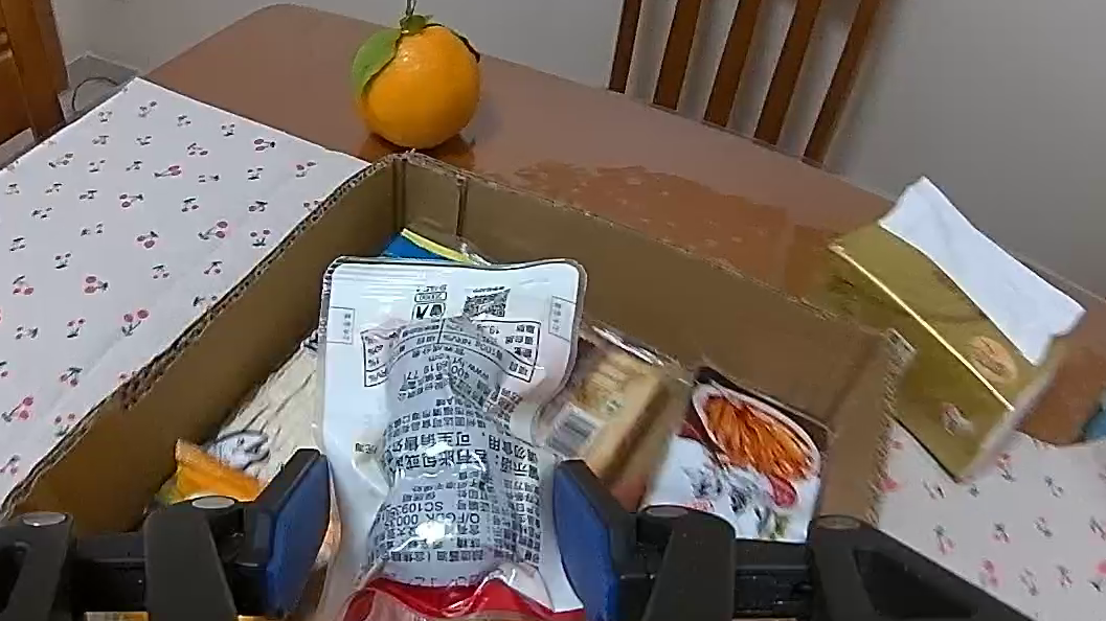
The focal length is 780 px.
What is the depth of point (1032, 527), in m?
0.301
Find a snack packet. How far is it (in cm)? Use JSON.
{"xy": [436, 361], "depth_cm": 15.3}
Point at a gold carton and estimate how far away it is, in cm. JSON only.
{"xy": [966, 389], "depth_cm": 30.5}
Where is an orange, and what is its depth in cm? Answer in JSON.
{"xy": [413, 73], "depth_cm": 45.9}
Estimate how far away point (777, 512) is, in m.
0.289
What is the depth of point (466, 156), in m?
0.498
